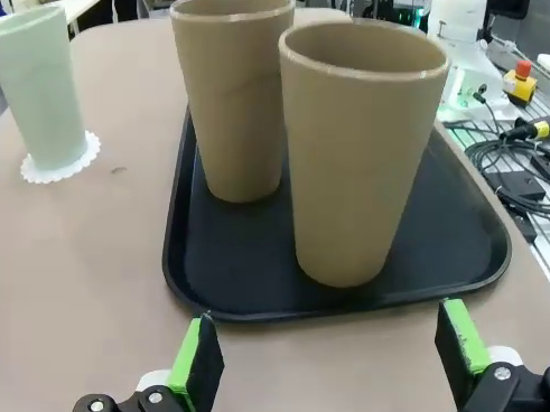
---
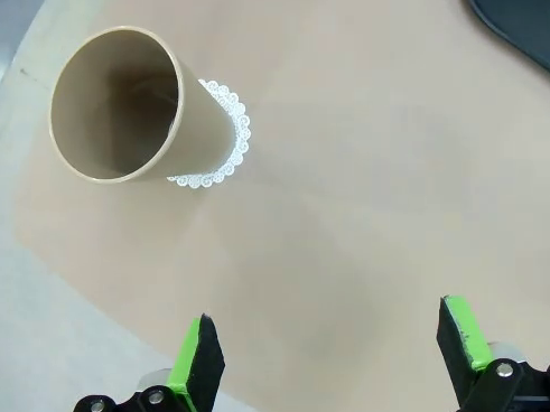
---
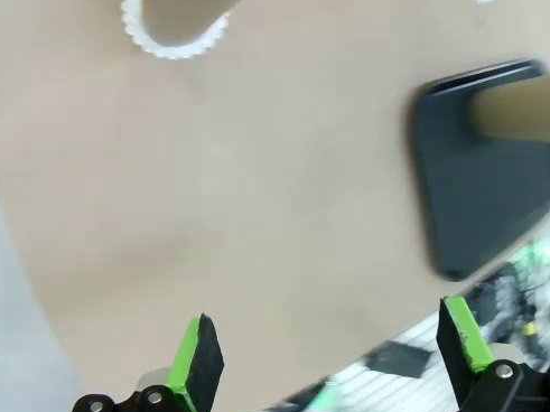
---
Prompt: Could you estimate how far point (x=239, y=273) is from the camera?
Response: 38.9 cm.

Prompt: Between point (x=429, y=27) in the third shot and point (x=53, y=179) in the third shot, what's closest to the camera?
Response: Point (x=53, y=179) in the third shot, I think.

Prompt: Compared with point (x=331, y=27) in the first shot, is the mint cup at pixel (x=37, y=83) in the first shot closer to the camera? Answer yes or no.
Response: No

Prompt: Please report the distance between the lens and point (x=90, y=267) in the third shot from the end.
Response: I'd estimate 28.7 cm.

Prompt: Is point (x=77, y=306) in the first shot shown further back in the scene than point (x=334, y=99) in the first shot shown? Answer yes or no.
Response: Yes

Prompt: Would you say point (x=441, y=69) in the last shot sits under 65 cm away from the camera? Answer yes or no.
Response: Yes

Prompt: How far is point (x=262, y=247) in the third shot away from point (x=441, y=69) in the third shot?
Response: My estimate is 31.4 cm.

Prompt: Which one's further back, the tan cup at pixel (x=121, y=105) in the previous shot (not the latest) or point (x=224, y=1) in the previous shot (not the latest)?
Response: Point (x=224, y=1) in the previous shot (not the latest), it's more distant.

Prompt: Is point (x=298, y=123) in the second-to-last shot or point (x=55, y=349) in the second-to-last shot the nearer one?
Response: Pretty sure it's point (x=298, y=123) in the second-to-last shot.

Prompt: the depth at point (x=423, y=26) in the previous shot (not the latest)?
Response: Depth: 32.4 cm.

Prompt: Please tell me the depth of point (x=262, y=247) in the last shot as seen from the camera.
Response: Roughly 39.6 cm.

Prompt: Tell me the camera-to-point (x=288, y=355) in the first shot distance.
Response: Close to 23.5 cm.

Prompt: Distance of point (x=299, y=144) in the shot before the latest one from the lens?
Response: Roughly 34.4 cm from the viewpoint.

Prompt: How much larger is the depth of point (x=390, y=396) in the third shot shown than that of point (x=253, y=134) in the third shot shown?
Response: Estimated 31.3 cm.

